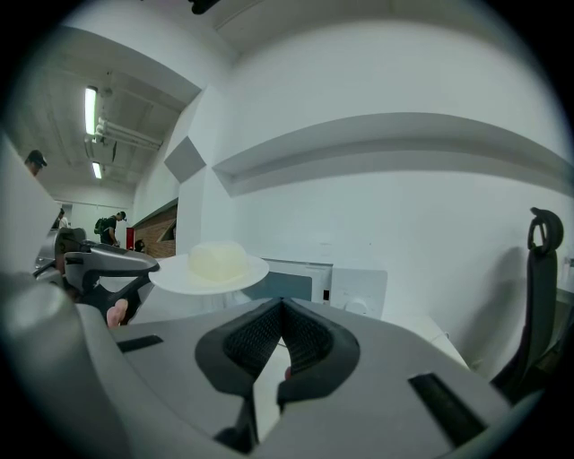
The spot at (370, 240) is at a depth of 45 cm.
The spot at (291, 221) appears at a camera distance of 60 cm.
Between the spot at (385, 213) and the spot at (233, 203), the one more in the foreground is the spot at (385, 213).
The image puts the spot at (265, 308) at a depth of 9 cm.
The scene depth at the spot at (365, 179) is 47 cm.
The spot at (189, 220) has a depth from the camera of 70 cm.
